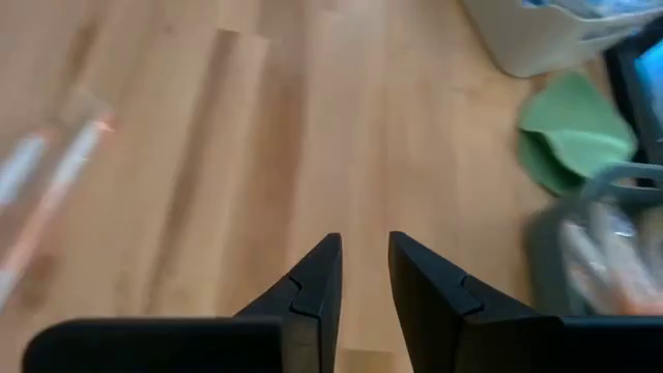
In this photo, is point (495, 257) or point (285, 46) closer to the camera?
point (495, 257)

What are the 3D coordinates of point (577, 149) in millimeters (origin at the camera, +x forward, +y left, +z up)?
(298, -215, 34)

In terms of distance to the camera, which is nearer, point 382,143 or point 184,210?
point 184,210

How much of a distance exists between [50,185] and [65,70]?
0.093 m

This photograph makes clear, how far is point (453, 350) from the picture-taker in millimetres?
61

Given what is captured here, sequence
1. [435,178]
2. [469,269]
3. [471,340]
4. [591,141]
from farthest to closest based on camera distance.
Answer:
[591,141], [435,178], [469,269], [471,340]

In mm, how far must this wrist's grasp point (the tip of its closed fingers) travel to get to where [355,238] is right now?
143

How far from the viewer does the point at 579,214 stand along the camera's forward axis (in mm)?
224

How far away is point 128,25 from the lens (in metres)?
0.275

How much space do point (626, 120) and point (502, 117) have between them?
138 mm

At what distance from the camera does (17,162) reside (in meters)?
0.221

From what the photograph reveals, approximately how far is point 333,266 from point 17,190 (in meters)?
0.251

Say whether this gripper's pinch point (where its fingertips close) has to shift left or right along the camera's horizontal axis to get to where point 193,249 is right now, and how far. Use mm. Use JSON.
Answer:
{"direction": "left", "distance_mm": 108}

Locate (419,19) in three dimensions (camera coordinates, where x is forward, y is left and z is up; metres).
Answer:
(0.342, -0.084, 0.173)

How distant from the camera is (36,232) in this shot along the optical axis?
0.691ft

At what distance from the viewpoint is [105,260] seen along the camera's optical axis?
213 mm

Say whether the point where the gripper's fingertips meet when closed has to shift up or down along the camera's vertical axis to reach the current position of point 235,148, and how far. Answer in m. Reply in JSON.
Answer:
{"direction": "up", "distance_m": 0.049}

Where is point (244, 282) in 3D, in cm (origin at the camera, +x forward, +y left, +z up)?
(22.5, 6.2, -6.4)

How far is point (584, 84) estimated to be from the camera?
1.062 ft

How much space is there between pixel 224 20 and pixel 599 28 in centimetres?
32.2

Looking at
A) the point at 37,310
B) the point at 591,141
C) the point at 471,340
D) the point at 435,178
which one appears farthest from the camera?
the point at 591,141

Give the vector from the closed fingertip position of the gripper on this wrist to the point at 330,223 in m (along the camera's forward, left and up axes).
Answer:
(0.142, 0.015, -0.008)

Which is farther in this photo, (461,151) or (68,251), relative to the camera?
(461,151)

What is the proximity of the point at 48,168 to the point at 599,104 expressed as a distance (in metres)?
0.471

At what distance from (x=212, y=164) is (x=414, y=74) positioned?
20.0 centimetres

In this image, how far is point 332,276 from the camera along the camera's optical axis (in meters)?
0.075

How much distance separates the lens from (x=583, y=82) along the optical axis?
323mm
